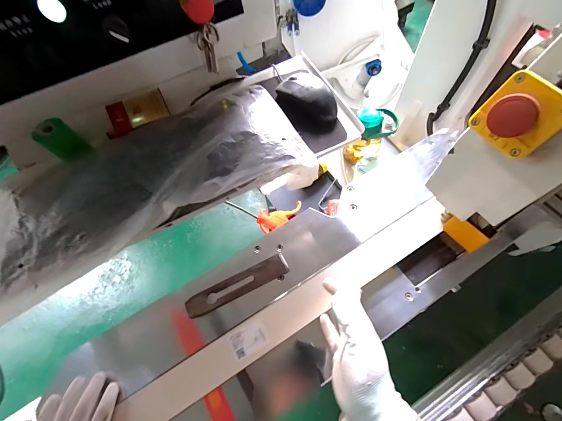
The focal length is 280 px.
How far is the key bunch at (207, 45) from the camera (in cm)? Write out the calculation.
Edge pixels: (208, 22), (208, 72)
Physical size ≈ 8.0 cm
Apparent size = 72 − 22 = 50 px
Depth = focal length × physical size / apparent size = 280 × 8.0 / 50 = 44.8 cm
